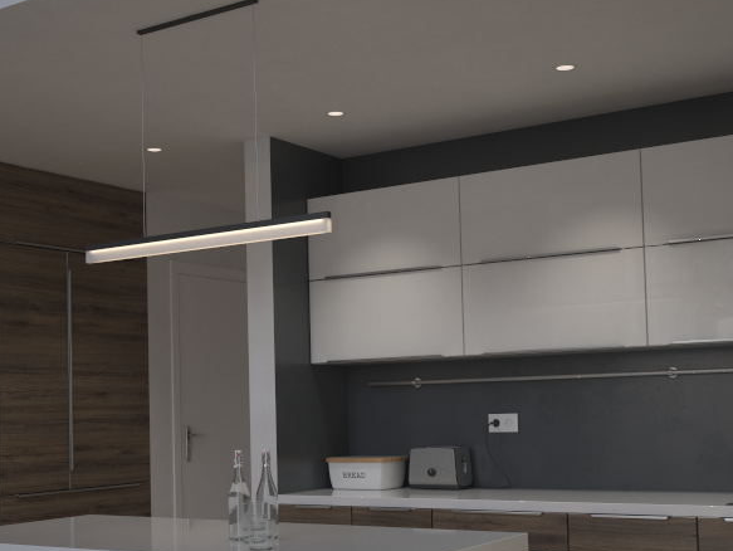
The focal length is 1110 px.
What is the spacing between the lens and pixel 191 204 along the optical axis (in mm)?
6753

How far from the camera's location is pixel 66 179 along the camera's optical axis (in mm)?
5923

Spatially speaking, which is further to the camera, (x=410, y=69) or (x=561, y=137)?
(x=561, y=137)

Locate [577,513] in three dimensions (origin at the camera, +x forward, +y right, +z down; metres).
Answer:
(4.24, 0.81, 0.92)

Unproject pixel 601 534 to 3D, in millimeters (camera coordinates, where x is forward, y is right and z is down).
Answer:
(4182, 893, 981)

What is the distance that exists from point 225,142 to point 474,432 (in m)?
1.79

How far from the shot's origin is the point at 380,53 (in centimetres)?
406

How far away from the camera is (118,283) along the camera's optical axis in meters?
6.17

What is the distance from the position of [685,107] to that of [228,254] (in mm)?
3190

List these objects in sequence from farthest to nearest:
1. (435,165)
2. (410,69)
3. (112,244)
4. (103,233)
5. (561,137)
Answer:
(103,233) → (435,165) → (561,137) → (410,69) → (112,244)

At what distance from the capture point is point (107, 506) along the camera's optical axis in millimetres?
5939

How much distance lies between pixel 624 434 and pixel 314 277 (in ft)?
5.32

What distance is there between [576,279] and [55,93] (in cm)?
222

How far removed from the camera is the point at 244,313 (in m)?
7.08

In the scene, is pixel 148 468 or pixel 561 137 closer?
pixel 561 137

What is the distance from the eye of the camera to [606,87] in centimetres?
457

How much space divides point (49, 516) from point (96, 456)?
0.44 metres

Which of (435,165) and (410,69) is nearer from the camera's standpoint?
(410,69)

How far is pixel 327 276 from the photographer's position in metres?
5.31

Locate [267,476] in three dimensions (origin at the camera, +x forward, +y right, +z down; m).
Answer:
(3.29, -0.30, 0.60)

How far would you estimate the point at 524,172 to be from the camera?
4.80m

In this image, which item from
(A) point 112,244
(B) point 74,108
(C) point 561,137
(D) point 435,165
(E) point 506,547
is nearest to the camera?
(E) point 506,547

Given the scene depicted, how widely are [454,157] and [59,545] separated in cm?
283
